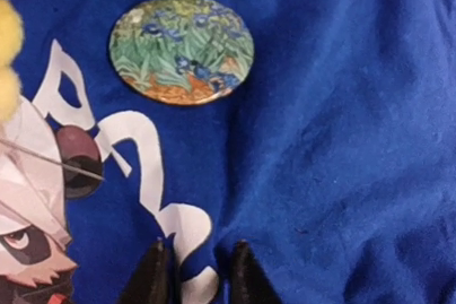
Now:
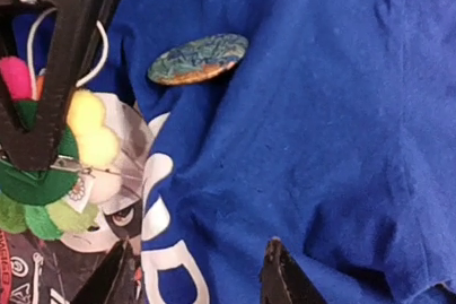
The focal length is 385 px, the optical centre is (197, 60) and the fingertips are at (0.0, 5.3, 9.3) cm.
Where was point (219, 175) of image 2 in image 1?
[261, 217]
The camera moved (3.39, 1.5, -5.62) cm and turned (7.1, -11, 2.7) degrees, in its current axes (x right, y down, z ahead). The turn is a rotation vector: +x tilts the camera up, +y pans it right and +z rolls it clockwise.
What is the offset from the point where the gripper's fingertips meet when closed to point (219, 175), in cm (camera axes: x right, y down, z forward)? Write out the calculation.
Match in image 1: (261, 217)
Lens distortion: large, but it mostly cancels out here
Corrected for the turn = (261, 217) rotated by (-7.1, 11, -2.7) degrees = (357, 282)
Parallax in x = 357 - 219 = 138 px
Pixels from centre = 357 - 197 = 160 px
Depth = (focal length * move right - pixels from centre * move ahead) / parallax = (385 * 3.39 - 160 * (-5.62)) / 138 = (1305.15 - (-899.2)) / 138 = 2204.35 / 138 = 16.0 cm
Right of the camera = (x - centre x) * depth / focal length = (219 - 197) * 16.0 / 385 = 0.9 cm
Down from the camera = (y - centre y) * depth / focal length = (175 - 60) * 16.0 / 385 = 4.8 cm
Offset = (right, down, depth) - fingertips = (0.9, 4.8, 16.0) - (0.0, 5.3, 9.3) = (0.9, -0.5, 6.7) cm
Between the fingers? no
